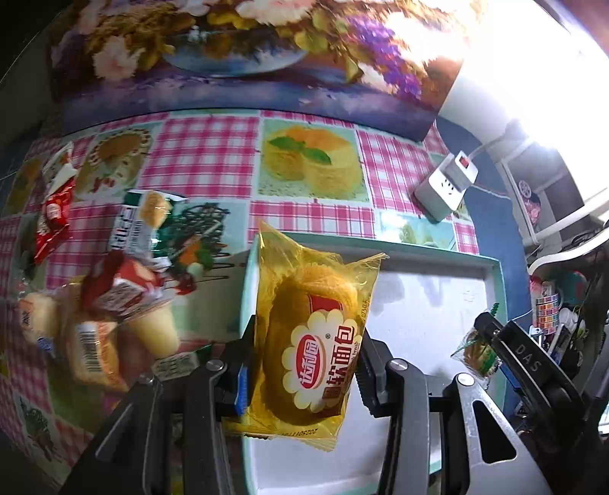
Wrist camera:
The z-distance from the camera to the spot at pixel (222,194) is 205 millimetres.
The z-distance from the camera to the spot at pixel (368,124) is 271 millimetres.
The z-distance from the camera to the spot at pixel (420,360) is 193 millimetres.
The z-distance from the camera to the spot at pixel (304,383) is 78 millimetres.
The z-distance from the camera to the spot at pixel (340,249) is 191 millimetres.
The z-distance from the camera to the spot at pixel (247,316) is 156 millimetres.
